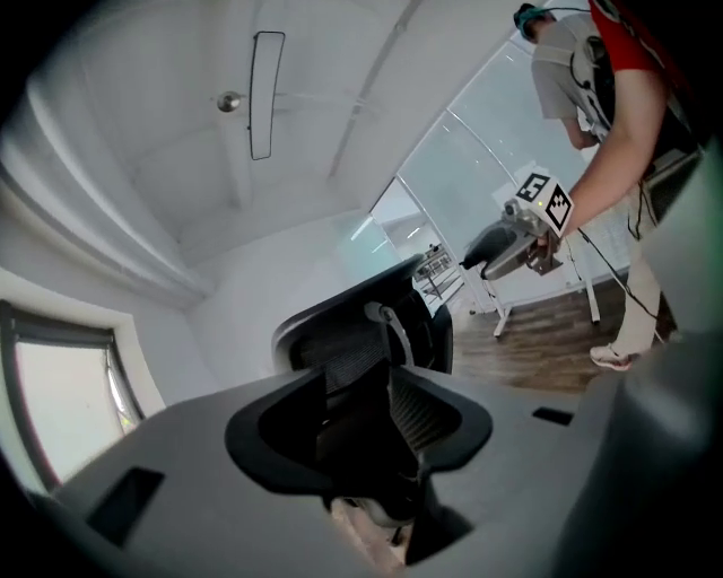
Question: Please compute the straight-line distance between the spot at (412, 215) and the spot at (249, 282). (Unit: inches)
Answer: I'd say 108.6 in.

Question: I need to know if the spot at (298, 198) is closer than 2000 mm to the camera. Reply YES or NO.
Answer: NO

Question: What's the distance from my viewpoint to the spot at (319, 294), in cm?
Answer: 241.2 cm from the camera.

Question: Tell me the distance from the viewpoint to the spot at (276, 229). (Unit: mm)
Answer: Its depth is about 2444 mm.

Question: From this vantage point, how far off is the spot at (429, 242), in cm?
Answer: That's 279.1 cm.

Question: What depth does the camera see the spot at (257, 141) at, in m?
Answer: 1.193 m from the camera.

